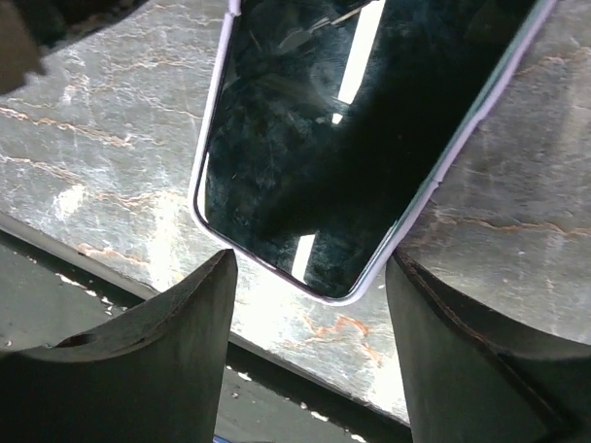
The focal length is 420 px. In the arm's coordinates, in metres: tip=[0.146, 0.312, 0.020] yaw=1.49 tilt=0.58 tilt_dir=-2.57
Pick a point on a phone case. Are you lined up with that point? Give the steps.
Phone case: pixel (499, 79)
Spot straight below the gripper: (316, 251)
Offset right in the picture ≈ 0.052 m
Offset up in the picture ≈ 0.063 m
Picture right, in the arm's axes = (cos(yaw), sin(yaw)) = (cos(1.49), sin(1.49)) = (0.081, 0.997)
Picture up, in the arm's axes = (-sin(yaw), cos(yaw)) = (-0.997, 0.081)
Move = offset right × picture right + offset up × picture up = 0.052 × (0.081, 0.997) + 0.063 × (-0.997, 0.081) = (-0.059, 0.057) m
Goal = tip + move = (0.146, 0.312) + (-0.059, 0.057) = (0.087, 0.369) m
Distance to move = √((-0.059)² + 0.057²) = 0.082 m
Lined up (within 0.02 m)? 0.082 ≥ 0.02, so no
